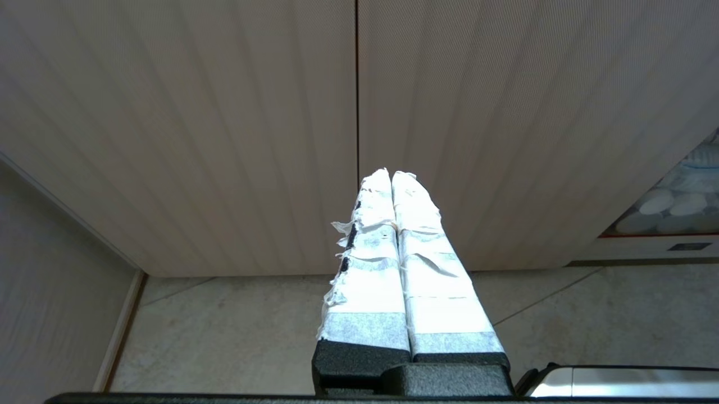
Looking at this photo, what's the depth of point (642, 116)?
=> 40.4 cm
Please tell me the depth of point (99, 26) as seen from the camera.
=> 30.4 cm
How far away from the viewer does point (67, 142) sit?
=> 41.9 cm
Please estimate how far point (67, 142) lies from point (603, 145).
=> 63.6 cm
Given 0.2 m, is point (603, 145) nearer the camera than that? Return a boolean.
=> False
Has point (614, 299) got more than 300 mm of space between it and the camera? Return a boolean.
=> True
